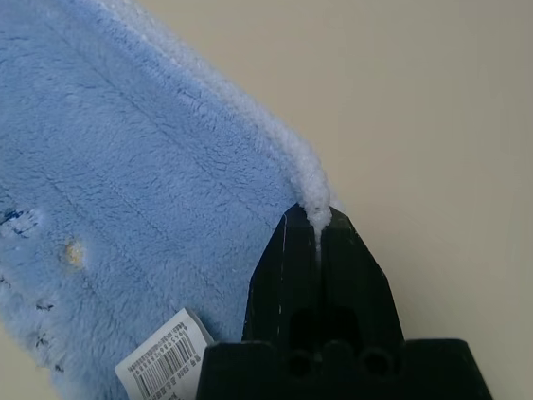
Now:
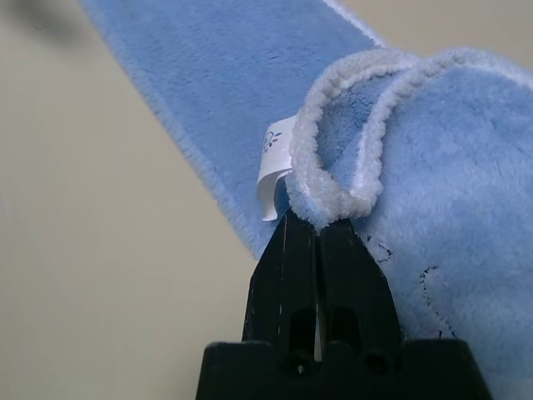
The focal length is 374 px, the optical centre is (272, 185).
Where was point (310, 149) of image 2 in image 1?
moved
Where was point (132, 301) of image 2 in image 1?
out of view
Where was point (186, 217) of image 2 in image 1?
out of view
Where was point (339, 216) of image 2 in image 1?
moved
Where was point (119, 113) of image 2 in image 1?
out of view
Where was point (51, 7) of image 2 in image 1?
out of view
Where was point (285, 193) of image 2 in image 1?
moved
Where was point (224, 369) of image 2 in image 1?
on the gripper
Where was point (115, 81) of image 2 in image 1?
out of view
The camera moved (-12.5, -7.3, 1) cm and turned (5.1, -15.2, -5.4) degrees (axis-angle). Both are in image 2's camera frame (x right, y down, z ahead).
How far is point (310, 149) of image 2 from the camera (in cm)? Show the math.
Same point in image 1: it moved, so can't triangulate
Depth ≈ 11.9 cm
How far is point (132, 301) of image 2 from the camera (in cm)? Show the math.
Same point in image 1: out of view, so can't triangulate
Depth ≈ 14.7 cm
